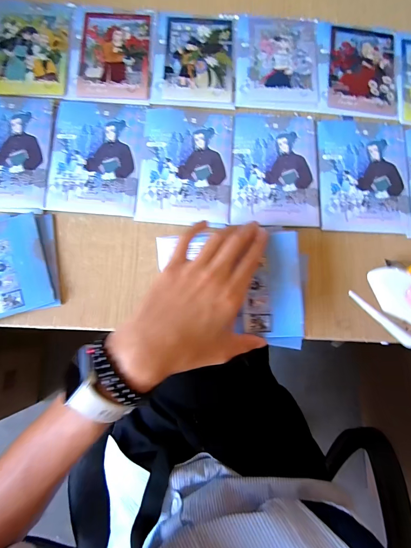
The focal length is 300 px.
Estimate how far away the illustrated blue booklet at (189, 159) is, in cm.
36.1
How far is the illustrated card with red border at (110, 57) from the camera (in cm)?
39.0
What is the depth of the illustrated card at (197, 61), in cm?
39.8
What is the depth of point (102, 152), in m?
0.36
